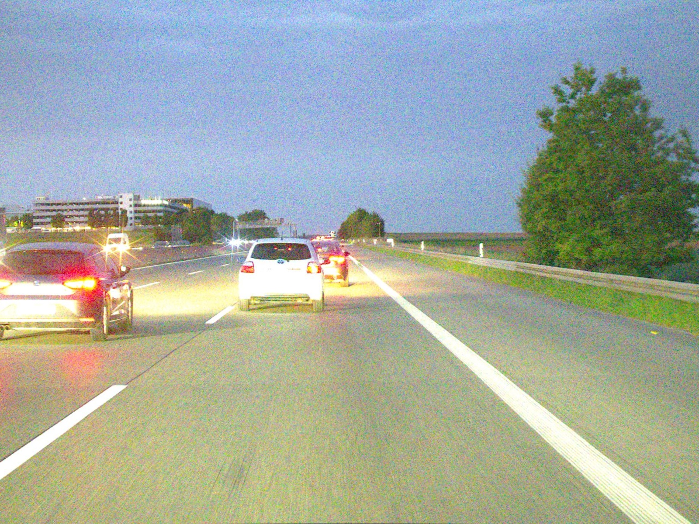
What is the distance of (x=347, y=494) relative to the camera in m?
9.02

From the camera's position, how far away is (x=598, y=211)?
173ft

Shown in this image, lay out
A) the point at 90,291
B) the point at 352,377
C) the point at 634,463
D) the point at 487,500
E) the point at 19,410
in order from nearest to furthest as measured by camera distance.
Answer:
the point at 487,500, the point at 634,463, the point at 19,410, the point at 352,377, the point at 90,291

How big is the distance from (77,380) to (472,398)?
4.39m

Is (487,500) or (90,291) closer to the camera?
(487,500)

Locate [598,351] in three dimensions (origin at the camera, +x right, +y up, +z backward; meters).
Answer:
(3.37, -1.21, -20.27)

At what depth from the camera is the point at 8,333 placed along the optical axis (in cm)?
1927

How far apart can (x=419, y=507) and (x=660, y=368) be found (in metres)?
9.65

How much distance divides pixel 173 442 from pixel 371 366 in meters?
6.80

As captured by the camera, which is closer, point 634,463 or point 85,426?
point 634,463

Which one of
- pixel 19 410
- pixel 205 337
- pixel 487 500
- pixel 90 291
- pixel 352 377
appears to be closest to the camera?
pixel 487 500

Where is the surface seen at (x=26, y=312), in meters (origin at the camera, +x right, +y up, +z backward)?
(-4.15, -0.65, -19.19)

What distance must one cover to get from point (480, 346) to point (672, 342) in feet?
9.83

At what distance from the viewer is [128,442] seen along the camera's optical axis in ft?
36.5

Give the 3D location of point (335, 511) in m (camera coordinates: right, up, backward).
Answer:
(-0.08, -1.39, -8.42)

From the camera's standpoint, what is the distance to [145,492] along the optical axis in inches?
352

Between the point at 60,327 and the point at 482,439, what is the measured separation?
30.1 feet

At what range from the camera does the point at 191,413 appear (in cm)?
1306

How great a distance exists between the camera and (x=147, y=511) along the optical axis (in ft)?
27.2

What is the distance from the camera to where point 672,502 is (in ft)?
28.6

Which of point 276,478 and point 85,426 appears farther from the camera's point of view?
point 85,426

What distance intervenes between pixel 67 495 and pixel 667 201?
44.6 m

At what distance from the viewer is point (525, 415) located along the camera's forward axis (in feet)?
42.2
